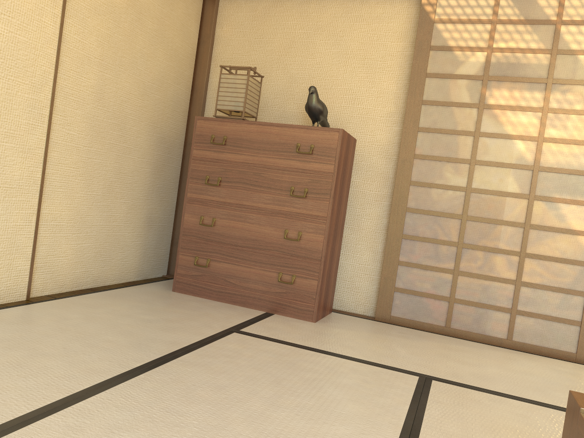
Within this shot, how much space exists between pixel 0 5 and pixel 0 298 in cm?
142

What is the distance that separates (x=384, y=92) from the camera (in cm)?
355

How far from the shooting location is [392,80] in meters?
3.53

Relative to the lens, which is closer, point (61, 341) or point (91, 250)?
point (61, 341)

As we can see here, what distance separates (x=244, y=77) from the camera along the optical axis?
3.37m

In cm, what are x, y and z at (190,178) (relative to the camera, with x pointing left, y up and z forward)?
(68, 27, 338)

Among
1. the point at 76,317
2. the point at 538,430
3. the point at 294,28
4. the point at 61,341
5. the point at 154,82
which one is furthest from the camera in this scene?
the point at 294,28

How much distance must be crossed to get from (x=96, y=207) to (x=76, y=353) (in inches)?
54.1

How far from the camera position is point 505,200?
3.19 m

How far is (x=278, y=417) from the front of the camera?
1.67m

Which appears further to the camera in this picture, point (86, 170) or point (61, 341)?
point (86, 170)

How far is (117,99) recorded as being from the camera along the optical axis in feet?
10.5

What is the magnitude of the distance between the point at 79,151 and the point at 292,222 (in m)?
1.33

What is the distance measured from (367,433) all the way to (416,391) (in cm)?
54

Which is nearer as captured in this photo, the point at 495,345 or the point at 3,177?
the point at 3,177

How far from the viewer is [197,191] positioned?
3365 millimetres

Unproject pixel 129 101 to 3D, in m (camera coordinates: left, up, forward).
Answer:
(1.07, 0.77, 3.32)

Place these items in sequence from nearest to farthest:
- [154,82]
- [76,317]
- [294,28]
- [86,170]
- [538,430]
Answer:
[538,430]
[76,317]
[86,170]
[154,82]
[294,28]

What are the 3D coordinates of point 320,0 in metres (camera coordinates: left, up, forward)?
(-0.21, 1.60, 3.71)

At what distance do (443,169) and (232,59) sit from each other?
6.01 ft

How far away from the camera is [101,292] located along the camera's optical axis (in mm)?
3090

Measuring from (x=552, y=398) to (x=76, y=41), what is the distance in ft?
9.94

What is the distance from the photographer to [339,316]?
3376 millimetres
